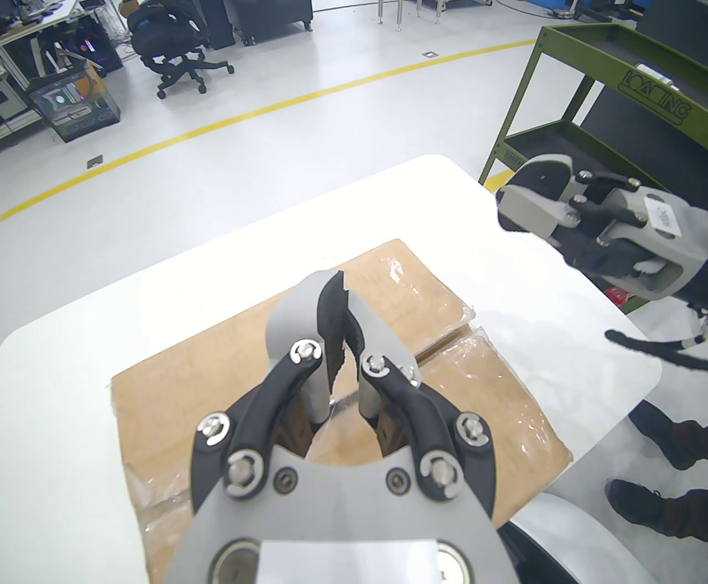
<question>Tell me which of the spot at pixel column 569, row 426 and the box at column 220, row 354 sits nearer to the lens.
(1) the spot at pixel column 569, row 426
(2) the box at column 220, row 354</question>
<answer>2</answer>
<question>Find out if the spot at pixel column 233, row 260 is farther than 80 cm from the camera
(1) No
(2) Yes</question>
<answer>1</answer>
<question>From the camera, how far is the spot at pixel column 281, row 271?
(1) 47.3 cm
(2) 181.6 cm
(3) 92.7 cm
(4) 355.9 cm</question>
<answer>1</answer>
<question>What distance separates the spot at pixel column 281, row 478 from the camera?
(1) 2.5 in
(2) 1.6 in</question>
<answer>1</answer>
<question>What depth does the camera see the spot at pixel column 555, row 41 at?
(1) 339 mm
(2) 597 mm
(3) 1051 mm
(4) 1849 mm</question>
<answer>2</answer>
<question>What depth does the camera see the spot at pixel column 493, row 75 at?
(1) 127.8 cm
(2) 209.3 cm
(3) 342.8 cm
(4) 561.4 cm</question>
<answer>2</answer>
